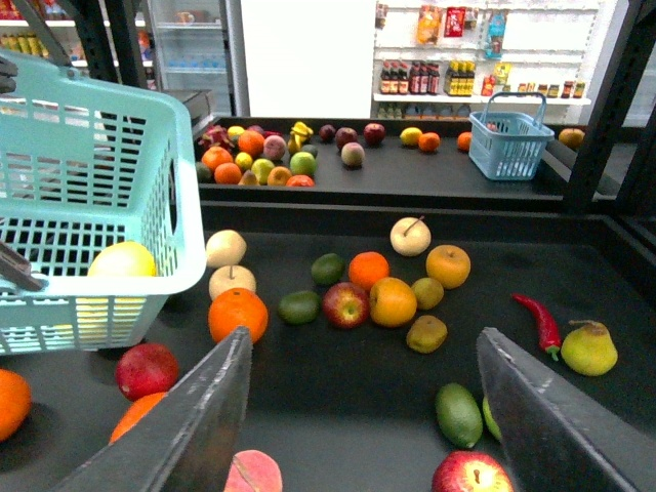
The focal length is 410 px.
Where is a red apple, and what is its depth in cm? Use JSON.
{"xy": [346, 304], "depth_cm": 67.5}
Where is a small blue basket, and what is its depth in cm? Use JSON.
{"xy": [508, 145], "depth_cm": 131.4}
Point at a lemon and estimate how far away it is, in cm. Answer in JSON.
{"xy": [123, 262], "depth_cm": 43.4}
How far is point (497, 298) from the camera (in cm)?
77.6
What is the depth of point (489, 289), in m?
0.80
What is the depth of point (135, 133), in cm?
52.1
